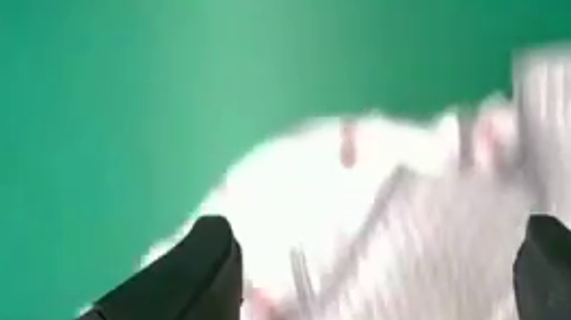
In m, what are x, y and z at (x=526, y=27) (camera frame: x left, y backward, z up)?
(-0.122, -0.348, 0.067)

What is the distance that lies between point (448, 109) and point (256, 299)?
143mm

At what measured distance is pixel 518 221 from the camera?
26.8cm

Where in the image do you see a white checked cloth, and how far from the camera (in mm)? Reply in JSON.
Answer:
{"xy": [481, 275], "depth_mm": 259}

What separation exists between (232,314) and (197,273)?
0.015 metres

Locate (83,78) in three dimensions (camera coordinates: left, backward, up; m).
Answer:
(0.112, -0.391, 0.045)

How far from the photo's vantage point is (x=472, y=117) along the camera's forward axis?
308 mm

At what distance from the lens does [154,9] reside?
0.393 m

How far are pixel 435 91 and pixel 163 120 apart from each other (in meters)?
0.143

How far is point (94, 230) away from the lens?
36.8cm

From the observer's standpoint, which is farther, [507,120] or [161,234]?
[161,234]

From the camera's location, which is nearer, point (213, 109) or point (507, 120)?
point (507, 120)

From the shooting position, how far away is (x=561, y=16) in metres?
0.346

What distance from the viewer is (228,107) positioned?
370mm

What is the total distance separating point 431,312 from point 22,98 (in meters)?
0.259

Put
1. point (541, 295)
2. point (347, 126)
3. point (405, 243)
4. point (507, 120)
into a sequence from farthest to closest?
point (347, 126) → point (507, 120) → point (405, 243) → point (541, 295)

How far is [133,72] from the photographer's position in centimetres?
38.6

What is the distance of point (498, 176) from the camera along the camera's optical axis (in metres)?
0.281
